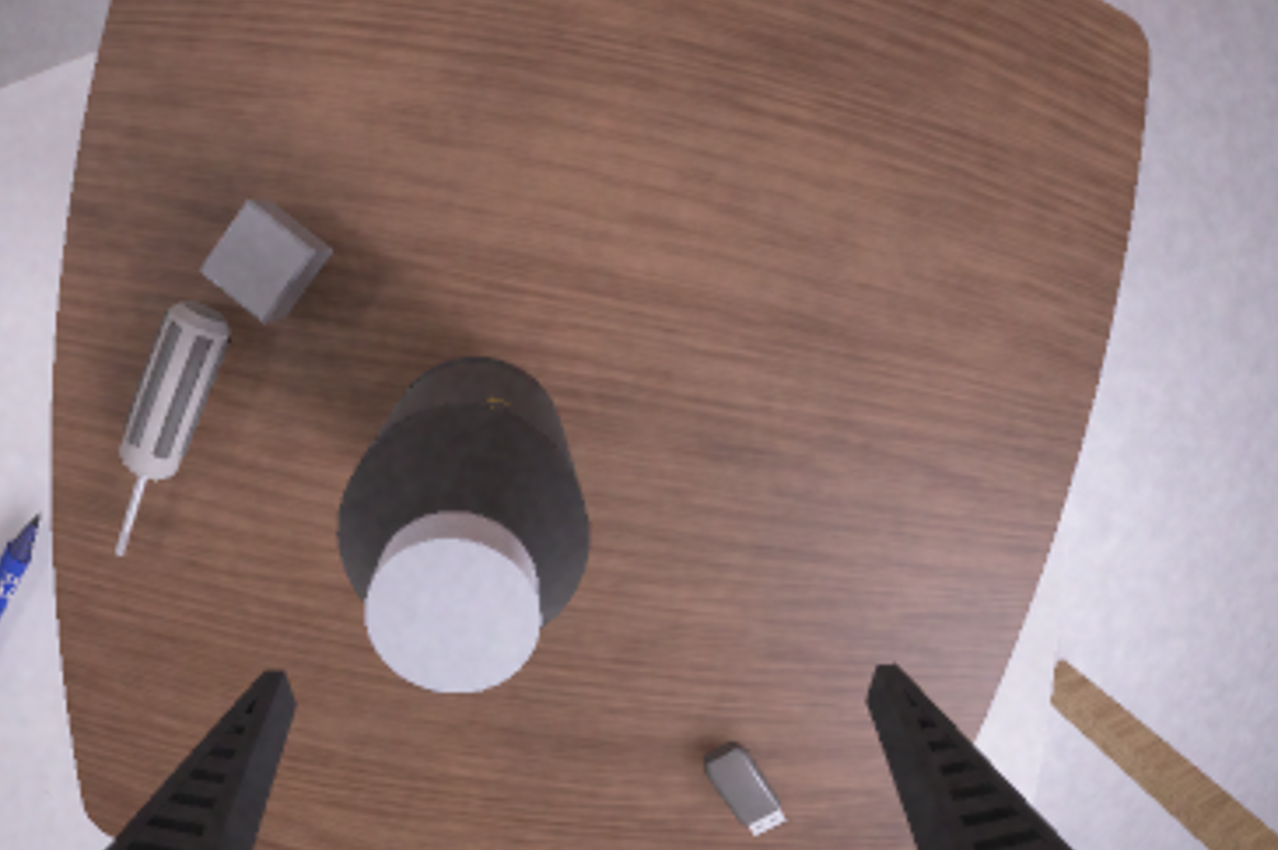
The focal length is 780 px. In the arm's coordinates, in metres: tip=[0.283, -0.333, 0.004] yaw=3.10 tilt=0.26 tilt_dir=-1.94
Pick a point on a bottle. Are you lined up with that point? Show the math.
Bottle: pixel (460, 501)
Where the gripper would land: (563, 593)
Offset right in the picture ≈ -0.019 m
Offset up in the picture ≈ 0.025 m
Picture right, in the arm's axes = (cos(yaw), sin(yaw)) = (cos(3.10), sin(3.10)) = (-0.999, 0.042)
Picture up, in the arm's axes = (-sin(yaw), cos(yaw)) = (-0.042, -0.999)
Move = offset right × picture right + offset up × picture up = -0.019 × (-0.999, 0.042) + 0.025 × (-0.042, -0.999) = (0.018, -0.026) m
Target = tip + move = (0.283, -0.333) + (0.018, -0.026) = (0.301, -0.359) m
Distance to move = √(0.018² + (-0.026)²) = 0.032 m
Lined up (within 0.02 m)? 0.032 ≥ 0.02, so no
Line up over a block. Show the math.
Block: pixel (264, 260)
Where the gripper would land: (563, 593)
Offset right in the picture ≈ -0.078 m
Offset up in the picture ≈ 0.069 m
Picture right, in the arm's axes = (cos(yaw), sin(yaw)) = (cos(3.10), sin(3.10)) = (-0.999, 0.042)
Picture up, in the arm's axes = (-sin(yaw), cos(yaw)) = (-0.042, -0.999)
Move = offset right × picture right + offset up × picture up = -0.078 × (-0.999, 0.042) + 0.069 × (-0.042, -0.999) = (0.075, -0.072) m
Target = tip + move = (0.283, -0.333) + (0.075, -0.072) = (0.358, -0.405) m
Distance to move = √(0.075² + (-0.072)²) = 0.104 m
Lined up to begin with (within 0.02 m)? 0.104 ≥ 0.02, so no
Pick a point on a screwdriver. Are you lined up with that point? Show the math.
Screwdriver: pixel (169, 397)
Where the gripper would land: (563, 593)
Offset right in the picture ≈ -0.112 m
Offset up in the picture ≈ 0.030 m
Picture right, in the arm's axes = (cos(yaw), sin(yaw)) = (cos(3.10), sin(3.10)) = (-0.999, 0.042)
Picture up, in the arm's axes = (-sin(yaw), cos(yaw)) = (-0.042, -0.999)
Move = offset right × picture right + offset up × picture up = -0.112 × (-0.999, 0.042) + 0.030 × (-0.042, -0.999) = (0.111, -0.035) m
Target = tip + move = (0.283, -0.333) + (0.111, -0.035) = (0.394, -0.368) m
Distance to move = √(0.111² + (-0.035)²) = 0.116 m
Lined up (within 0.02 m)? 0.116 ≥ 0.02, so no
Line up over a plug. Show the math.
Plug: pixel (744, 788)
Where the gripper would land: (563, 593)
Offset right in the picture ≈ 0.073 m
Offset up in the picture ≈ -0.131 m
Picture right, in the arm's axes = (cos(yaw), sin(yaw)) = (cos(3.10), sin(3.10)) = (-0.999, 0.042)
Picture up, in the arm's axes = (-sin(yaw), cos(yaw)) = (-0.042, -0.999)
Move = offset right × picture right + offset up × picture up = 0.073 × (-0.999, 0.042) + (-0.131) × (-0.042, -0.999) = (-0.067, 0.134) m
Target = tip + move = (0.283, -0.333) + (-0.067, 0.134) = (0.216, -0.199) m
Distance to move = √((-0.067)² + 0.134²) = 0.150 m
Lined up to begin with (within 0.02 m)? 0.150 ≥ 0.02, so no
